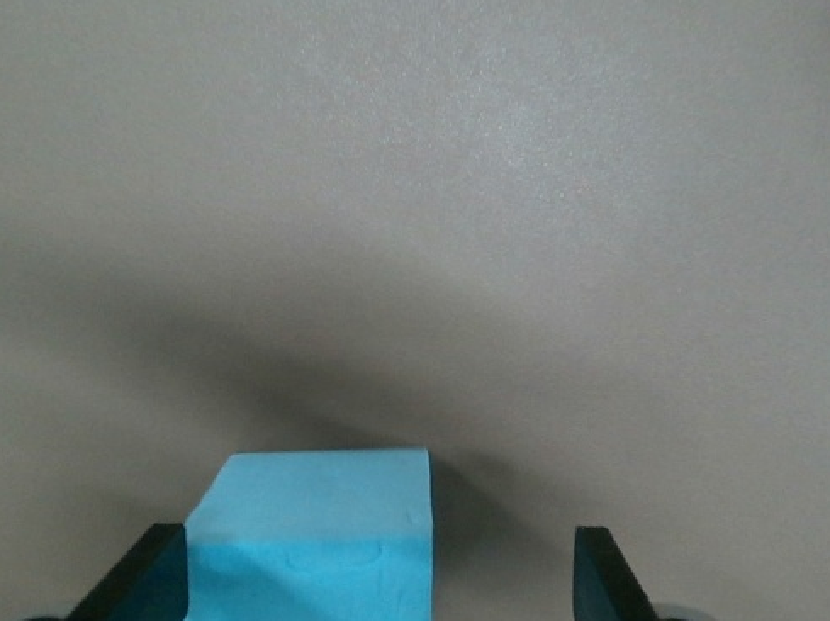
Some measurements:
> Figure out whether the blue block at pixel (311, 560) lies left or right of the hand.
left
